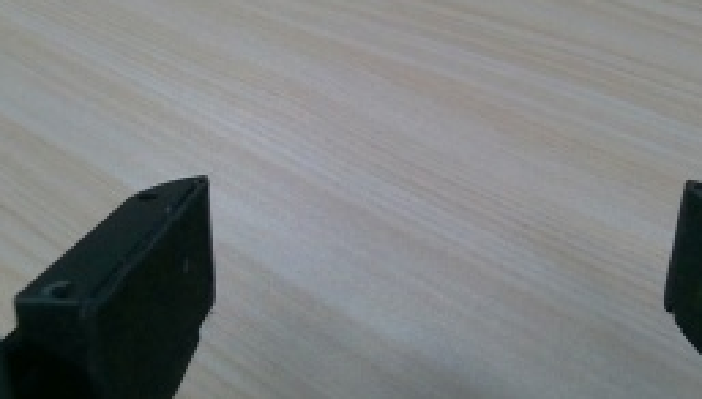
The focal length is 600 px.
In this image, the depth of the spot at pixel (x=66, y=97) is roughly 7.7 inches.
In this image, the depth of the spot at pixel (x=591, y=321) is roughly 5.5 inches.
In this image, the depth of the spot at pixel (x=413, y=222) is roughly 6.2 inches.
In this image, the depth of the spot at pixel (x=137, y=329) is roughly 2.9 inches.
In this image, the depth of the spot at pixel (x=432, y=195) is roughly 6.4 inches.
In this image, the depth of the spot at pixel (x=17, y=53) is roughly 8.2 inches.
